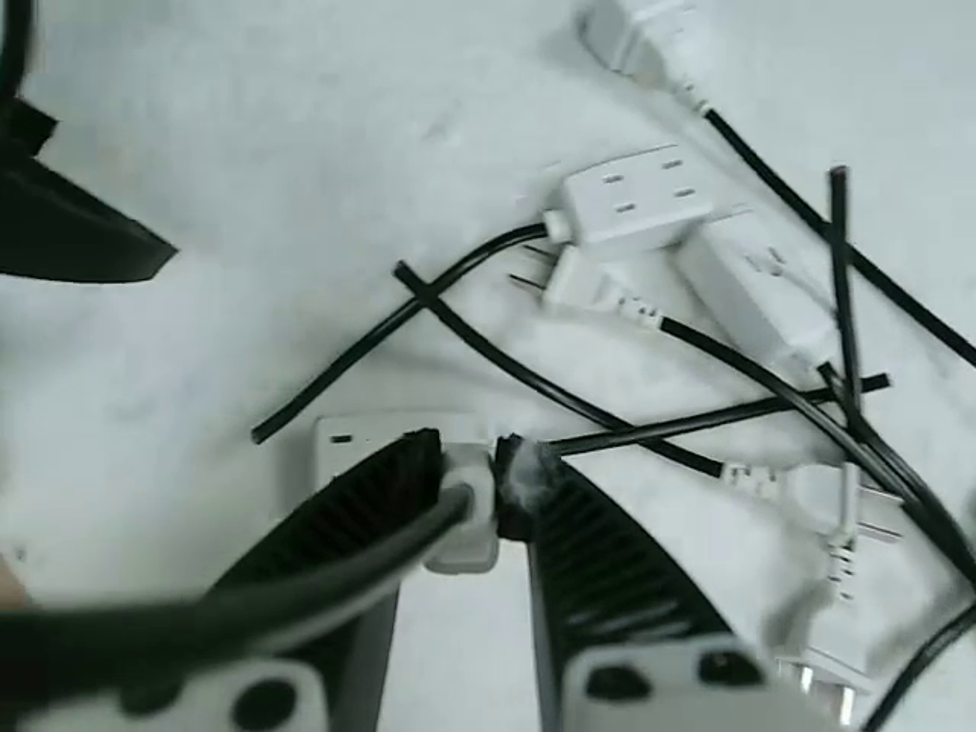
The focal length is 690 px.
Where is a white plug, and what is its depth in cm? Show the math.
Position in the image: (626, 206)
Endpoints: (547, 229), (703, 185)
Apparent size = sqrt((703 - 547)**2 + (229 - 185)**2) = 162 px
Actual size ~ 5.5 cm
Distance from the camera = focal length * actual size / apparent size = 690 * 5.5 / 162 = 23.4 cm
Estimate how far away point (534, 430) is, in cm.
22.5
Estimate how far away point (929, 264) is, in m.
0.25
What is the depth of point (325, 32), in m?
0.28
